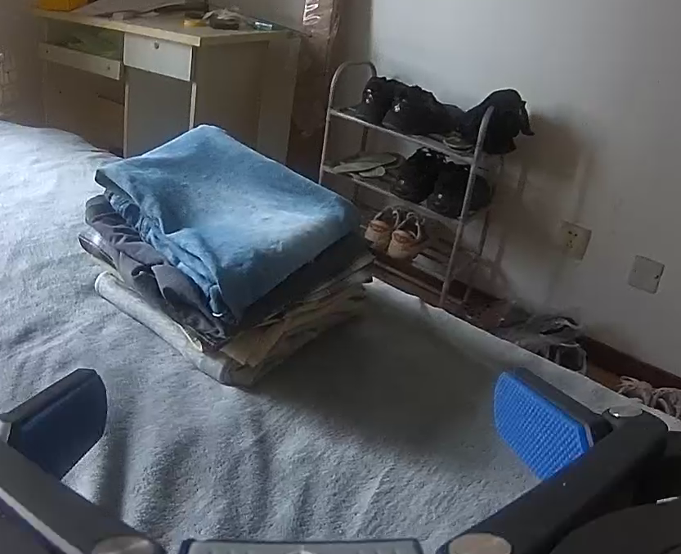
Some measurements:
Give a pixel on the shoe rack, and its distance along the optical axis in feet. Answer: (413, 166), 5 ft
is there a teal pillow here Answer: Nope.
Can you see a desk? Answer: Yep.
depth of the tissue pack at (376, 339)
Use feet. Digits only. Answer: Not in the image.
